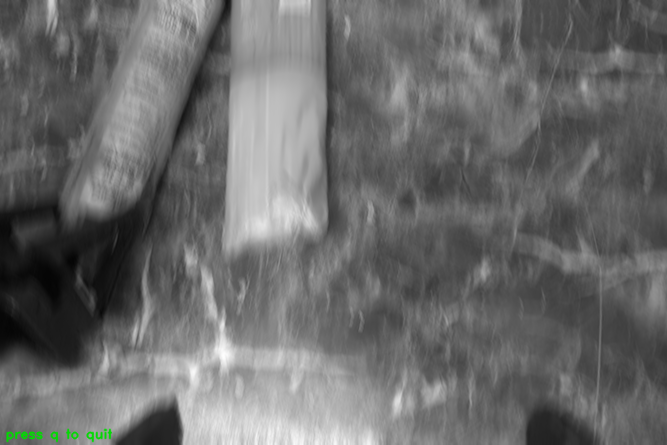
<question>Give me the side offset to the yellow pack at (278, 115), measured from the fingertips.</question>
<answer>Left 5.1 cm.</answer>
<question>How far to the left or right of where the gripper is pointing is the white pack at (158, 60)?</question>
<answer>Left 14.0 cm.</answer>
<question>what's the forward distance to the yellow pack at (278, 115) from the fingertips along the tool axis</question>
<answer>20.4 cm.</answer>
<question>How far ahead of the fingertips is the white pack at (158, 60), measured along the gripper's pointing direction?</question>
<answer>22.4 cm.</answer>
